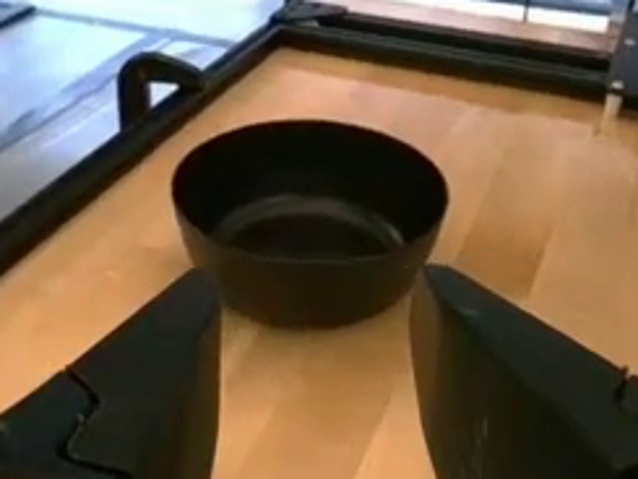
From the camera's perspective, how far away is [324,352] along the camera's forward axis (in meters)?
0.455

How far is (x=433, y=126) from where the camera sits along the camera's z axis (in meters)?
0.681

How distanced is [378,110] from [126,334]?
636mm

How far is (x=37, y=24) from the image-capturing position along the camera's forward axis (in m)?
3.232

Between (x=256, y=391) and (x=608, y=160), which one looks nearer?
(x=256, y=391)

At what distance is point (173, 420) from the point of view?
0.070 meters

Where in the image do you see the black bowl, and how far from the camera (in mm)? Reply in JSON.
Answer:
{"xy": [313, 217], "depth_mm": 553}

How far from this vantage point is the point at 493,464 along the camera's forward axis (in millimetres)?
83

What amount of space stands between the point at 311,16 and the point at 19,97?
83.02 inches

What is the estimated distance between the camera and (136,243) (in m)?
0.529

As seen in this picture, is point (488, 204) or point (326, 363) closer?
point (326, 363)

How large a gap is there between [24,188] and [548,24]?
171.1cm

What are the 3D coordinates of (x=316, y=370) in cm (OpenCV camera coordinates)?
(-0.3, 6.7, 44.3)

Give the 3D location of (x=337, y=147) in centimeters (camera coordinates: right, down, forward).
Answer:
(1.1, -6.1, 55.4)

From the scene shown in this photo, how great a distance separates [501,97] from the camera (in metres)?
0.734

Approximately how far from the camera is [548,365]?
7.8cm

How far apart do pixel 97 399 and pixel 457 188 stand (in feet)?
1.801

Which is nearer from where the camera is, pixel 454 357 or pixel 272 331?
pixel 454 357
